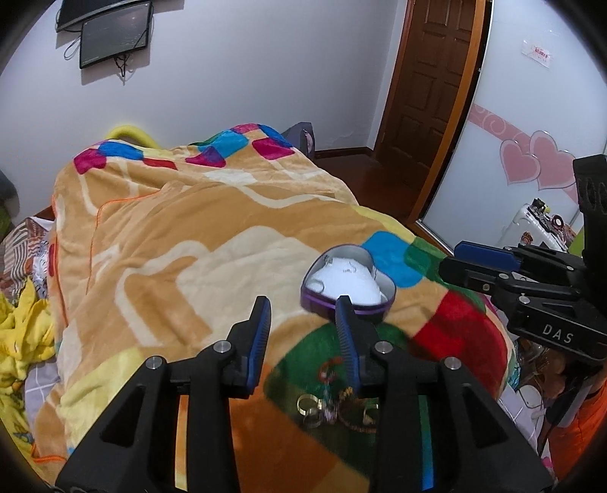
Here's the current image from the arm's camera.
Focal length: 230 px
* **3D distance between the point at (353, 159) and the point at (181, 237):** 203.9 centimeters
* **viewer distance to the point at (353, 159):** 205.5 centimeters
* **sensor-to-point at (370, 85) distance:** 163.0 centimeters
* **3D dist the point at (373, 319) to the point at (302, 330):** 7.4 centimeters
